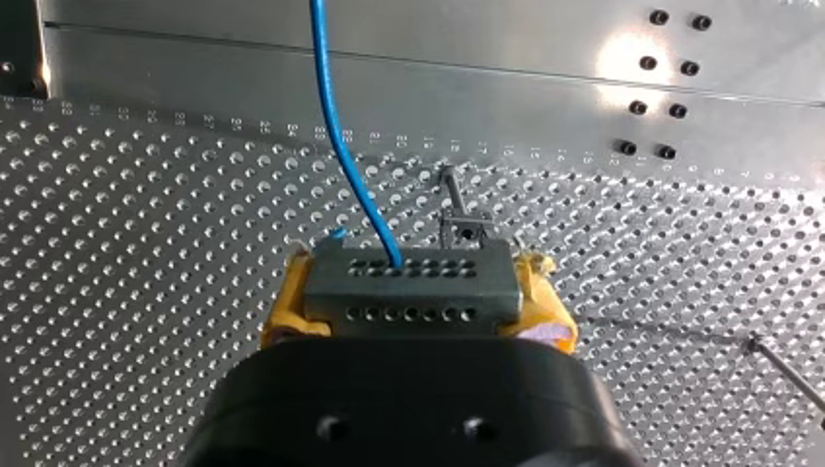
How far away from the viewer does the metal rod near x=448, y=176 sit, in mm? 436
